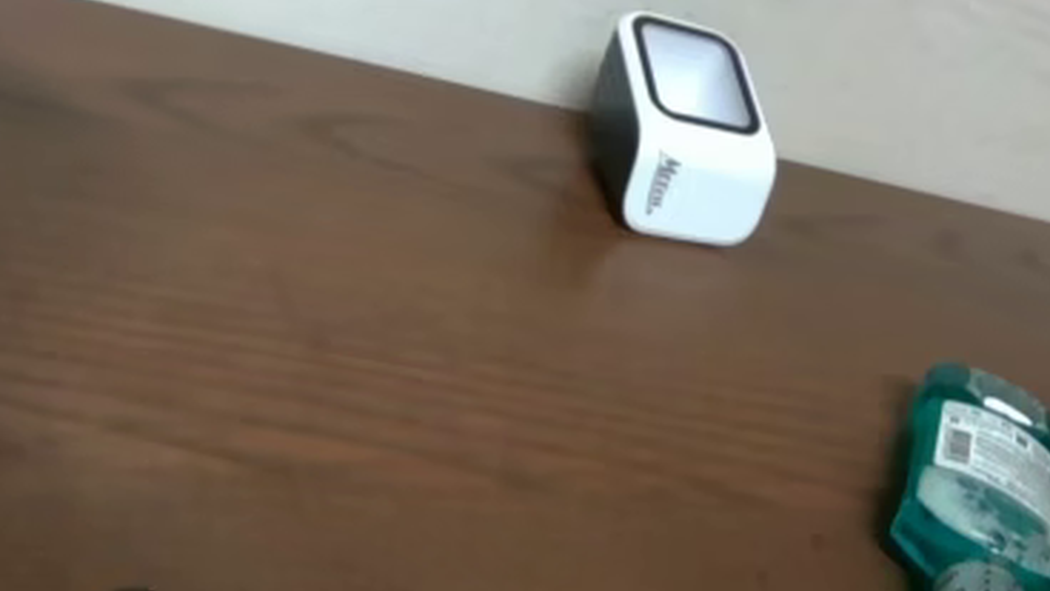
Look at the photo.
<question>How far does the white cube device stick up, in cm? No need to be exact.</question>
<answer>8 centimetres</answer>
